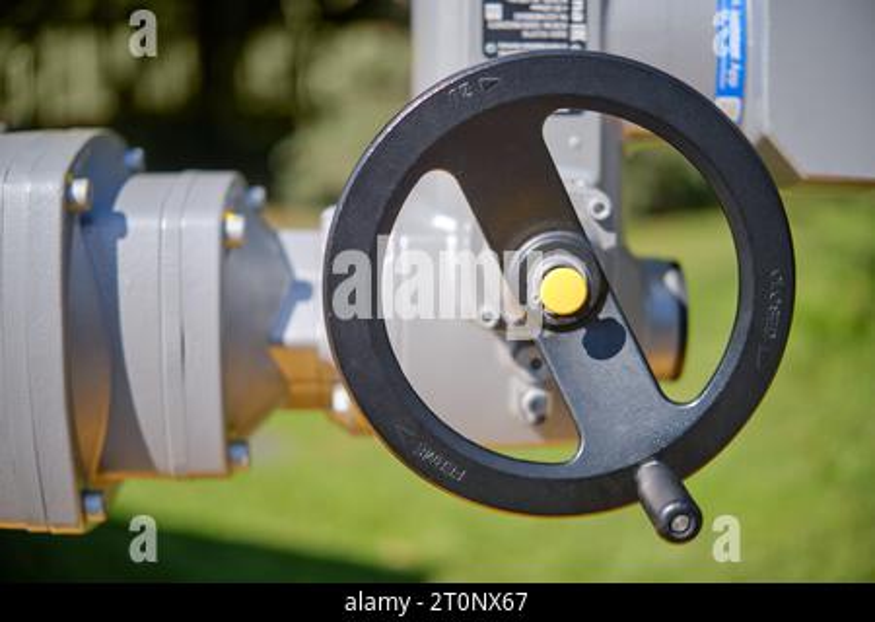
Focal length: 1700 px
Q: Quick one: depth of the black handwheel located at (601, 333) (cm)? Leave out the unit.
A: 74.4
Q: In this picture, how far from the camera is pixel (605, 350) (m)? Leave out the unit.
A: 0.744
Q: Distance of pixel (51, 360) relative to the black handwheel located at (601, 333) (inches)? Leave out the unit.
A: 9.8
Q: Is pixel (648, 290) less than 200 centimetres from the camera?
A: Yes.
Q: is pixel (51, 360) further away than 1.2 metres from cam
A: No.
